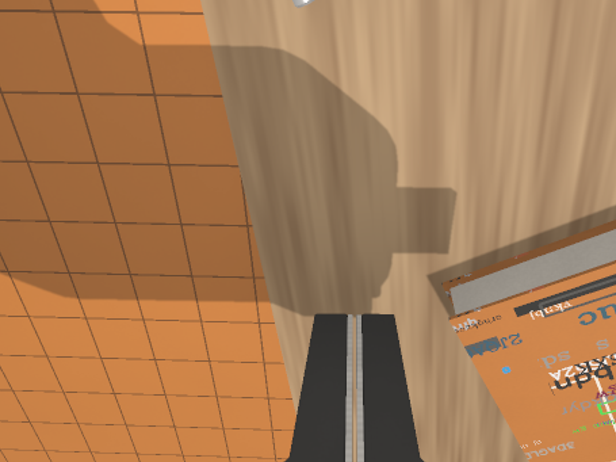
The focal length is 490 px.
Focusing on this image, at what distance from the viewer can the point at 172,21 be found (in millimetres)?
100

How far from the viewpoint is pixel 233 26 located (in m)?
0.099

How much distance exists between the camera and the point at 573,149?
10.6cm

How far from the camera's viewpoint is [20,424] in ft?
0.613

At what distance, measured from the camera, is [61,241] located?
0.136m

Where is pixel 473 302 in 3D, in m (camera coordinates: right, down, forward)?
(0.043, 0.018, 0.123)

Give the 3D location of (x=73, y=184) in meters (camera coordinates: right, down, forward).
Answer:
(-0.058, -0.012, 0.126)

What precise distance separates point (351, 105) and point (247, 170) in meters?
0.030

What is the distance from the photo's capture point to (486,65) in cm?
9.8

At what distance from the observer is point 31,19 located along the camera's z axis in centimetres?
10.3

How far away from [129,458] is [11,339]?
0.066m

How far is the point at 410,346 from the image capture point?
0.147 m

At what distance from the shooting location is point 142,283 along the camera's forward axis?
0.142 meters

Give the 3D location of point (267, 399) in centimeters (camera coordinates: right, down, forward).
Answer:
(-1.3, 5.6, 16.7)
